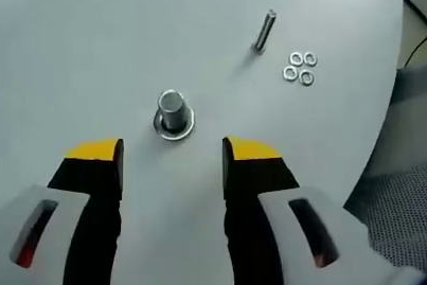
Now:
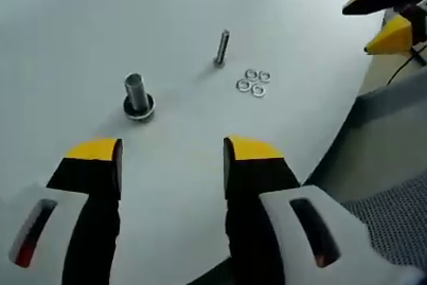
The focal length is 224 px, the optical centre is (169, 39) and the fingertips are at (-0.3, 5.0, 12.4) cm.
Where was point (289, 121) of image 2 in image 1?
[341, 109]
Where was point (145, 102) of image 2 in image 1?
[184, 120]
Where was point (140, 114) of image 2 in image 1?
[177, 134]
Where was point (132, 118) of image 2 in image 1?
[167, 138]
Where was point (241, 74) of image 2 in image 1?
[284, 59]
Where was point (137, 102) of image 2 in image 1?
[174, 122]
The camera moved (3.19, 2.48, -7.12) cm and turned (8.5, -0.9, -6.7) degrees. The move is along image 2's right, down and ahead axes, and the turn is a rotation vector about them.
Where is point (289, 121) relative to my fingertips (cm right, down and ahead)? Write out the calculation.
Same point in image 1: (341, 109)
Lens distortion: too large to triangulate
Depth by eye ≈ 24.3 cm
Right of the camera ≈ 15.4 cm
Down from the camera ≈ 10.5 cm
From the fingertips = (right, down, depth) − fingertips = (15.4, 10.5, 24.3) − (-0.3, 5.0, 12.4) = (15.7, 5.5, 11.9) cm
Between the fingers? no
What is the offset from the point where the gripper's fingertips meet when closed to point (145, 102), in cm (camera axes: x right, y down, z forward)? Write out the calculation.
Same point in image 1: (184, 120)
Lens distortion: small
Corrected for the turn = (184, 120) rotated by (-8.5, 0.9, 6.7) degrees = (176, 162)
Shift in y = 162 − 102 = 60 px
Pixels from centre = 162 − 39 = 123 px
Depth = (focal length × move down − pixels from centre × move ahead) ÷ shift = (224 × 2.48 − 123 × (-7.12)) ÷ 60 = (555.52 − (-875.76)) ÷ 60 = 1431.28 ÷ 60 = 23.9 cm
Right of the camera ≈ -2.6 cm
Down from the camera ≈ 6.9 cm
From the fingertips = (right, down, depth) − fingertips = (-2.6, 6.9, 23.9) − (-0.3, 5.0, 12.4) = (-2.3, 1.9, 11.5) cm
Between the fingers? no
